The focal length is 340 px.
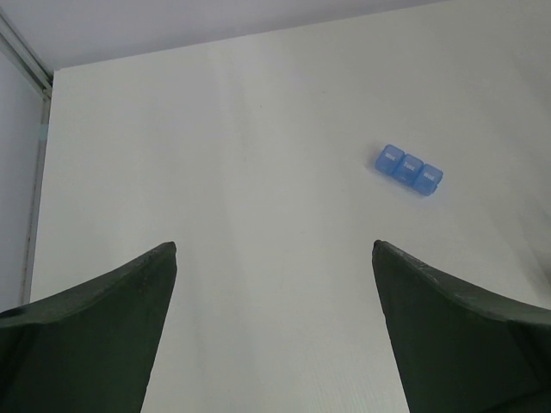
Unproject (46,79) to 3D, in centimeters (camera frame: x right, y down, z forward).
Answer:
(-39.6, -22.1, 56.7)

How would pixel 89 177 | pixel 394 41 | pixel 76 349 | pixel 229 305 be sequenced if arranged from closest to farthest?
pixel 76 349 → pixel 229 305 → pixel 89 177 → pixel 394 41

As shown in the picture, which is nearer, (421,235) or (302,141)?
(421,235)

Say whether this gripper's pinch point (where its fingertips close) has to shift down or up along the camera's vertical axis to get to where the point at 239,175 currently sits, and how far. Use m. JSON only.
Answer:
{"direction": "up", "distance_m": 0.066}

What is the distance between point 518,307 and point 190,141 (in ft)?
1.606

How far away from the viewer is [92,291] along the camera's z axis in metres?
0.091

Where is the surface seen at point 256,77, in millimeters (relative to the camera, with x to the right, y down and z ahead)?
(-38, -225, 570)

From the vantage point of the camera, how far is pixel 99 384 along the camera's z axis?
0.283 feet

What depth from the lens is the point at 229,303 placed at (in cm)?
40.1

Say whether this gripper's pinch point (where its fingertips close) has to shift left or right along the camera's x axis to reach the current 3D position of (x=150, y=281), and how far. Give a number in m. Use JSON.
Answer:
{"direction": "left", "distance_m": 0.044}

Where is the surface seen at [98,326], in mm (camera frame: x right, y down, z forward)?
(-46, 30, 86)

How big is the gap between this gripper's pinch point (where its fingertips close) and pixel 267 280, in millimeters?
273

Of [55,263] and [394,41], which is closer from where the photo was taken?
[55,263]

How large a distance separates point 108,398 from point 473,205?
0.478 metres

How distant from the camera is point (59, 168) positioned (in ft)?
1.602

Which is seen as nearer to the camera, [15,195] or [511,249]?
[511,249]

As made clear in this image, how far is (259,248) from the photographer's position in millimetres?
432

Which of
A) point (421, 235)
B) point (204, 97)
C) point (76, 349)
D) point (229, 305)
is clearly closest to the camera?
point (76, 349)

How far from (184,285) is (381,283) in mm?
323

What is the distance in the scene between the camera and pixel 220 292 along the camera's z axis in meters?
0.407

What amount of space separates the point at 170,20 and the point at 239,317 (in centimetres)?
48.0

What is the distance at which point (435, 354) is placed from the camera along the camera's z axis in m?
0.091

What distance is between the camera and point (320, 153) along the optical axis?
496 millimetres

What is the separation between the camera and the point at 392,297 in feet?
0.408

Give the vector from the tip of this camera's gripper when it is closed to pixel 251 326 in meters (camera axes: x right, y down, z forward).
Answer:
(-0.029, 0.118, 0.239)

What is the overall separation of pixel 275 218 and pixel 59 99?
1.369ft

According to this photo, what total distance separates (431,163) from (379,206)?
0.109m
